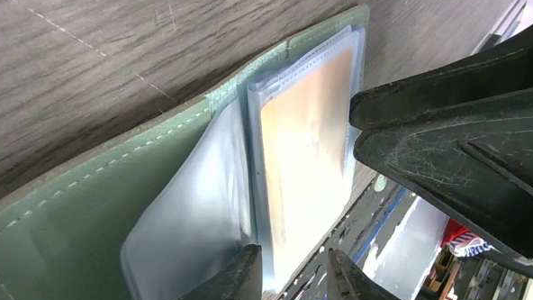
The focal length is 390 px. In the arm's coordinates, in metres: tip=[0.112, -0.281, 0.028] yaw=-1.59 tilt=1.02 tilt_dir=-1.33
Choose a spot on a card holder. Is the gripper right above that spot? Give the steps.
Card holder: at (35, 249)
Spot straight below the gripper: (272, 244)
Error right in the picture ≈ -0.071 m
Error up in the picture ≈ 0.052 m
Picture right, in the arm's axes = (cos(yaw), sin(yaw)) = (cos(-1.59), sin(-1.59)) = (-0.019, -1.000)
Picture up, in the arm's axes = (-sin(yaw), cos(yaw)) = (1.000, -0.019)
Move = error right × picture right + error up × picture up = -0.071 × (-0.019, -1.000) + 0.052 × (1.000, -0.019) = (0.053, 0.070) m
Target = tip + move = (0.112, -0.281) + (0.053, 0.070) = (0.165, -0.211) m
Length of the move = √(0.053² + 0.070²) = 0.088 m
Lined up (within 0.02 m)? 0.088 ≥ 0.02, so no
